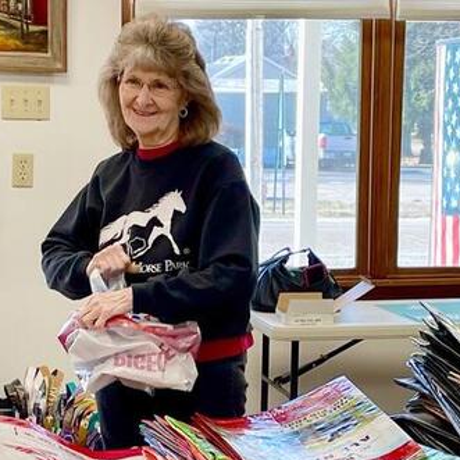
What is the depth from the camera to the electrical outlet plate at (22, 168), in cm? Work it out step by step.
Opposite edges: (23, 153), (22, 188)
True size parallel to the image plane ≈ 11.4 cm
Apparent size = √((23 - 22)² + (188 - 153)²) = 35 px
Focal length ≈ 910 px
Depth = focal length · true size / apparent size = 910 · 11.4 / 35 = 296.4 cm
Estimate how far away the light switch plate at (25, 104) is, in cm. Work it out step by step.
Opposite edges: (0, 102), (50, 102)
True size parallel to the image plane ≈ 15.9 cm
Apparent size = 50 - 0 = 50 px
Depth = focal length · true size / apparent size = 910 · 15.9 / 50 = 289.4 cm
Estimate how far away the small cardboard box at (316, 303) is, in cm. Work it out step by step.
Opposite edges: (276, 306), (373, 287)
True size parallel to the image plane ≈ 29.8 cm
Apparent size = √((373 - 276)² + (306 - 287)²) = 99 px
Depth = focal length · true size / apparent size = 910 · 29.8 / 99 = 273.9 cm
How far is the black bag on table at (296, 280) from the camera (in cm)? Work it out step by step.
Opposite edges: (251, 308), (341, 288)
True size parallel to the image plane ≈ 28.7 cm
Apparent size = √((341 - 251)² + (308 - 288)²) = 92 px
Depth = focal length · true size / apparent size = 910 · 28.7 / 92 = 283.9 cm
